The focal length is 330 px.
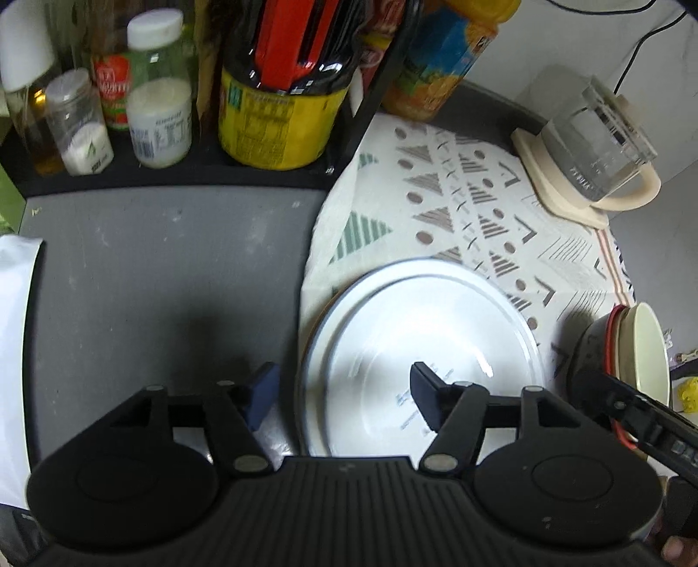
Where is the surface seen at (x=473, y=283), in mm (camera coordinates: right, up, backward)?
(101, 6, -241)

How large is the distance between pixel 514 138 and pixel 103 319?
570 mm

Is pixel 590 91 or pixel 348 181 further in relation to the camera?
pixel 590 91

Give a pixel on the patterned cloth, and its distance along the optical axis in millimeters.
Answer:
(441, 209), 320 millimeters

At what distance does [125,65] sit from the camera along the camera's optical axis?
156 millimetres

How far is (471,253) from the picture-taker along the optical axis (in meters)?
0.313

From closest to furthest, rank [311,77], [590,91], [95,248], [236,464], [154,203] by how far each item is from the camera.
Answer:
1. [236,464]
2. [311,77]
3. [95,248]
4. [154,203]
5. [590,91]

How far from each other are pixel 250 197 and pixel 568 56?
0.516m

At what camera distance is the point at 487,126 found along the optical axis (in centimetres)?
41.3

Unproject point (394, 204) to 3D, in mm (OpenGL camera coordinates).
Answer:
(47, 83, -302)

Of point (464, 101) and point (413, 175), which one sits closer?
point (413, 175)

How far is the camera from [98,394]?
0.563ft

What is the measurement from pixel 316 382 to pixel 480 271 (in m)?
0.208

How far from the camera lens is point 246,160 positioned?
0.236 metres

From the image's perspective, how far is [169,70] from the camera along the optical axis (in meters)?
0.172

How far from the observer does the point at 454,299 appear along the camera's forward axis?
0.243 m

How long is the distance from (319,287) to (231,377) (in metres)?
0.090

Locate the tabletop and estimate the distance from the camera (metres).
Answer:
(165, 279), 0.216 metres

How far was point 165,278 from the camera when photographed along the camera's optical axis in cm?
21.6
